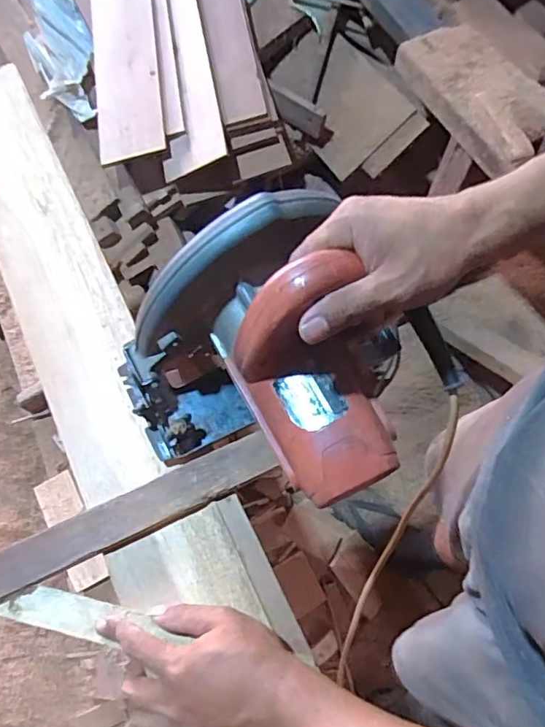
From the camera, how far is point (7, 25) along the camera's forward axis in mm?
1328

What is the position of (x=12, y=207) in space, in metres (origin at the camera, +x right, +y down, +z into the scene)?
(-0.305, -0.178, 0.629)

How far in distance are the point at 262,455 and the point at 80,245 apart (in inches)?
12.63

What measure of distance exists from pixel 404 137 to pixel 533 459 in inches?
39.98

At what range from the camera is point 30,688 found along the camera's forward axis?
3.454 feet

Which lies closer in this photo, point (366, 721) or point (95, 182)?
point (366, 721)

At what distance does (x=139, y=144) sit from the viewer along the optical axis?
1.11m

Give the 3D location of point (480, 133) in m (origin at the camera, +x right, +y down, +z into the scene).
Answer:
(0.290, -0.321, 0.841)

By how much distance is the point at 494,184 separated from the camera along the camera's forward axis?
0.39 meters

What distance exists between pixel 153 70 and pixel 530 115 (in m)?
0.75

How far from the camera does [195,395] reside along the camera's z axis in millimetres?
508

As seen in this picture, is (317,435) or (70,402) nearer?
(317,435)

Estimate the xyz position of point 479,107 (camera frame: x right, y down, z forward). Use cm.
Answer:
(29.2, -36.0, 85.2)

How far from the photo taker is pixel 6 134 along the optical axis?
26.48 inches

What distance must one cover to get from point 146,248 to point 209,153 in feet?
0.81

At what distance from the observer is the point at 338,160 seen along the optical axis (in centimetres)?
126.7

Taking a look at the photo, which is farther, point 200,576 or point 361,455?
point 200,576

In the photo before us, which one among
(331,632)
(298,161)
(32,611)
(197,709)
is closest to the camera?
(197,709)

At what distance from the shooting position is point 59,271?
589 mm

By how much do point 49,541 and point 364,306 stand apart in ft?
1.08

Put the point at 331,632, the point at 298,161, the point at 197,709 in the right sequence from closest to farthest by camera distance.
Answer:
the point at 197,709, the point at 331,632, the point at 298,161

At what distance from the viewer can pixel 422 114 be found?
4.003 feet

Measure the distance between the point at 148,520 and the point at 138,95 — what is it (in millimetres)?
991
